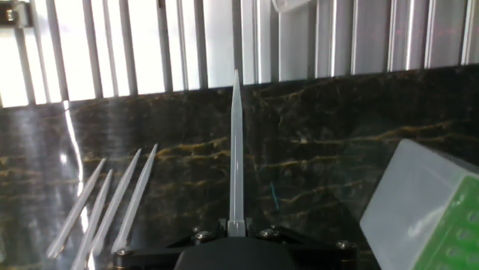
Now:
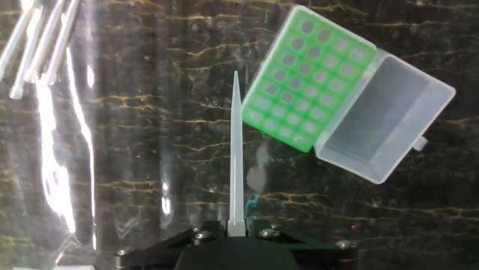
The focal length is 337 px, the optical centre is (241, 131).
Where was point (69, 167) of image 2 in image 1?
out of view
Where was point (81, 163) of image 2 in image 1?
out of view
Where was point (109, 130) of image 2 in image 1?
out of view
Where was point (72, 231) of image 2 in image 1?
out of view
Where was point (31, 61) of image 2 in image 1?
[96, 231]
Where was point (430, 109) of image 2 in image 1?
out of view
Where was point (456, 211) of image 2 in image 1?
out of view
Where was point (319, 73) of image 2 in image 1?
out of view
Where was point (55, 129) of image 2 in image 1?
out of view
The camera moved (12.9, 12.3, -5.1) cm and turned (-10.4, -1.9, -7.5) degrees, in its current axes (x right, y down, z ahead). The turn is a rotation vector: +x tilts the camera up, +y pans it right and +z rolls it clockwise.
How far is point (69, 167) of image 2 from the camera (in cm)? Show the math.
In image 1: out of view, so can't triangulate
Depth: about 56.3 cm
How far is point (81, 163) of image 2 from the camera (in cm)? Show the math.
In image 1: out of view, so can't triangulate
Depth: about 55.7 cm
